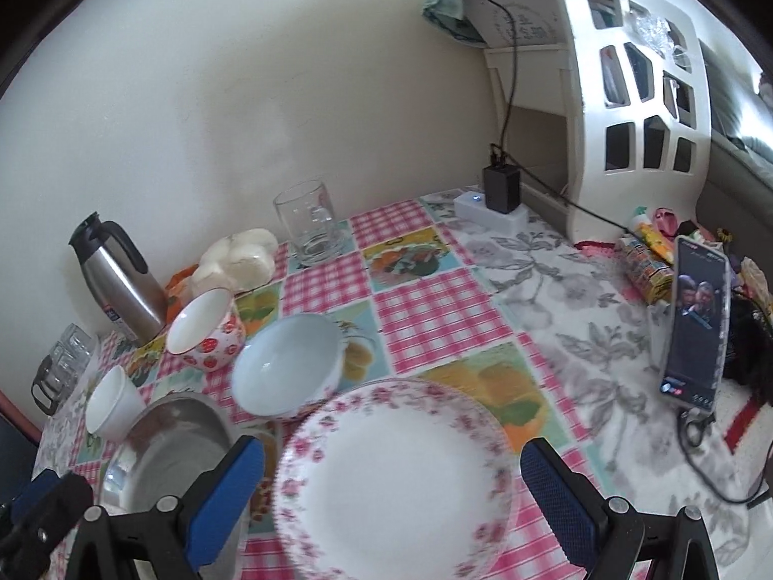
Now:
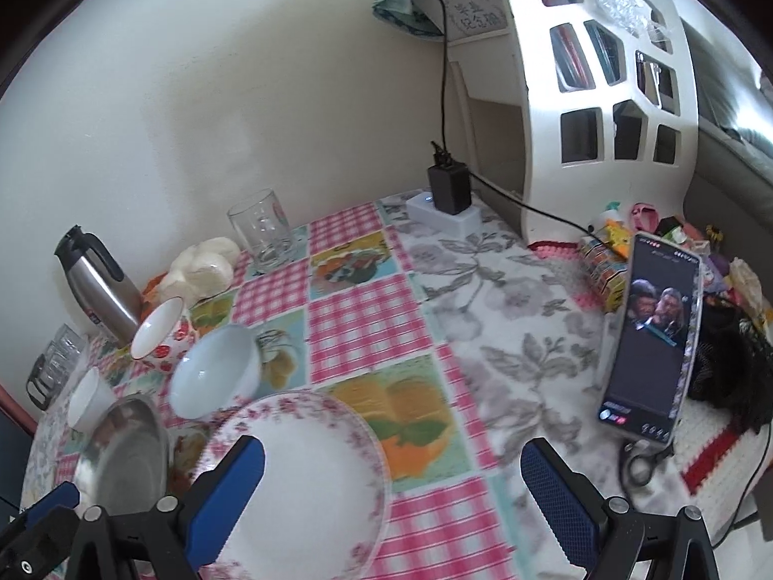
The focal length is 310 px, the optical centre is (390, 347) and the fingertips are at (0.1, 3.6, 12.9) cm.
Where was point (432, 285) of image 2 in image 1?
[498, 279]
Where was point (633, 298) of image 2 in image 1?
[680, 290]
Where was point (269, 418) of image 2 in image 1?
[360, 409]
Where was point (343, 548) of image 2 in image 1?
[465, 532]
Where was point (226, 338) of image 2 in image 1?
[296, 328]
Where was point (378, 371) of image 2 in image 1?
[465, 358]
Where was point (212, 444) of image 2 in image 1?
[294, 442]
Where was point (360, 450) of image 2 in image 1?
[470, 433]
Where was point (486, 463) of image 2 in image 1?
[580, 436]
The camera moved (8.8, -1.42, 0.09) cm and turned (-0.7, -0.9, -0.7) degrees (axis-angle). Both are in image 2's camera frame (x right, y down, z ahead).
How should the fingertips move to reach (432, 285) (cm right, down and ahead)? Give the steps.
Same point in image 1: (498, 279)
Lens distortion: too large to triangulate
Depth ≈ 34.9 cm
Right of the camera ≈ 4.9 cm
Down from the camera ≈ -7.1 cm
From the fingertips = (right, down, depth) - fingertips = (4.9, -7.1, 34.9) - (0.1, 3.6, 12.9) = (4.8, -10.7, 22.0) cm
Between the fingers? no
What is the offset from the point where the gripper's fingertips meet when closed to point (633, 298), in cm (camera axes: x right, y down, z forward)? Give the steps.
Same point in image 1: (680, 290)
Lens distortion: too large to triangulate
Depth ≈ 18.5 cm
Right of the camera ≈ 19.1 cm
Down from the camera ≈ -3.8 cm
From the fingertips = (right, down, depth) - fingertips = (19.1, -3.8, 18.5) - (0.1, 3.6, 12.9) = (19.0, -7.4, 5.6) cm
Between the fingers? no
